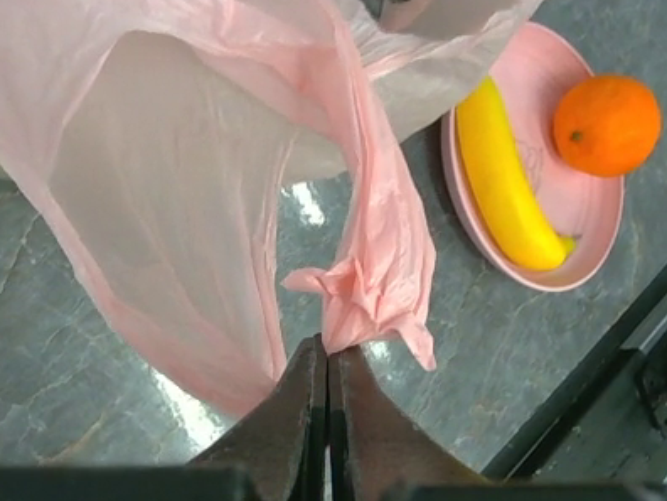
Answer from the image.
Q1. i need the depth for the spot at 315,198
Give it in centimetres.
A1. ~39.6 centimetres

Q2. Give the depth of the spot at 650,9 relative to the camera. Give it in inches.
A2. ~25.7 inches

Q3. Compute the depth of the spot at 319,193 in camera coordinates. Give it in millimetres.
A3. ~399 millimetres

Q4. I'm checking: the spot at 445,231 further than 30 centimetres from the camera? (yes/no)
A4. yes

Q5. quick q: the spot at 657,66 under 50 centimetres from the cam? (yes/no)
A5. no

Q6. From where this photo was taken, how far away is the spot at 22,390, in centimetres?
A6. ~29.5 centimetres

